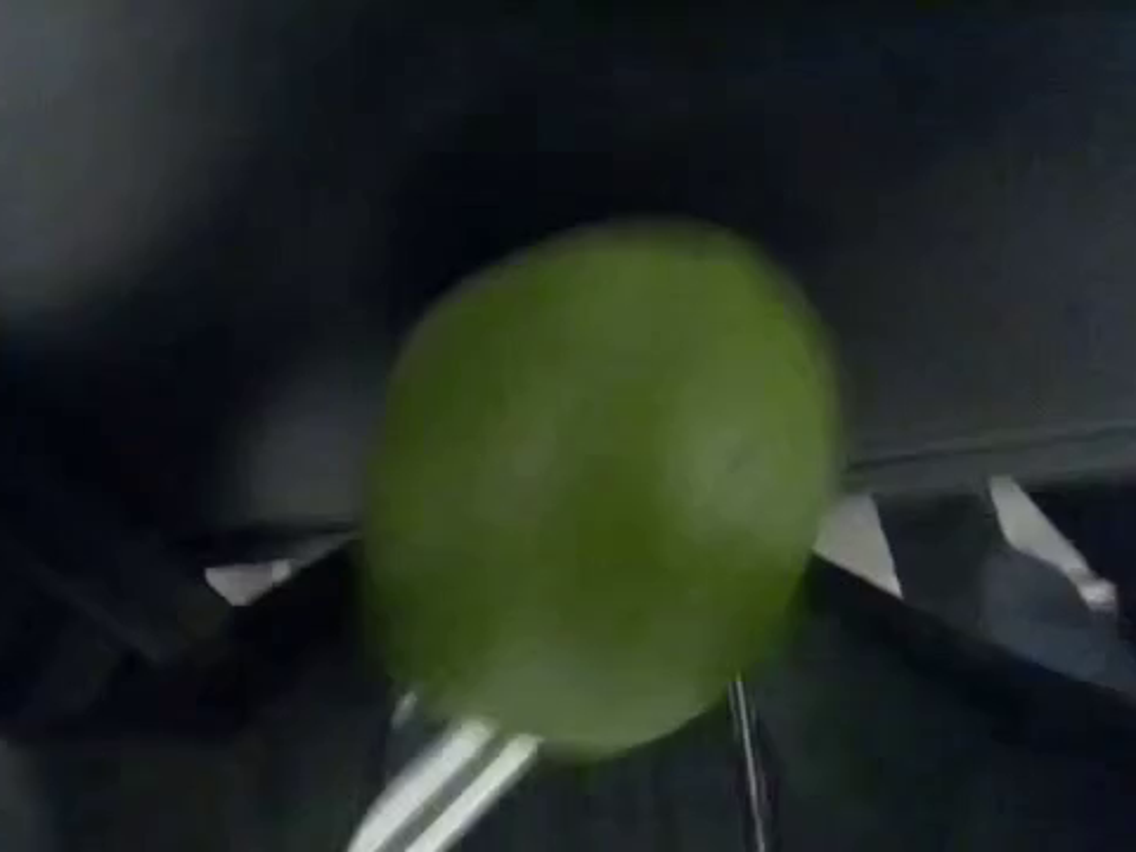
Input: Width of the round green fruit please.
[a] 47 mm [b] 23 mm [c] 11 mm
Output: [a] 47 mm
